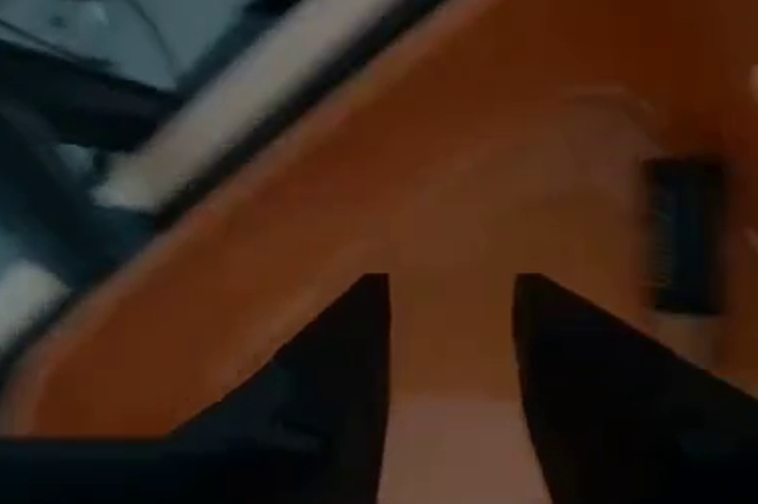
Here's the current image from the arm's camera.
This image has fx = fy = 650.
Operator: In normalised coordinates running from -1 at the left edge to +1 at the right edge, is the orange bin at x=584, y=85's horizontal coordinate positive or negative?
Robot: Positive
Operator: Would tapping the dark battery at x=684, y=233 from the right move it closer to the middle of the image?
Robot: Yes
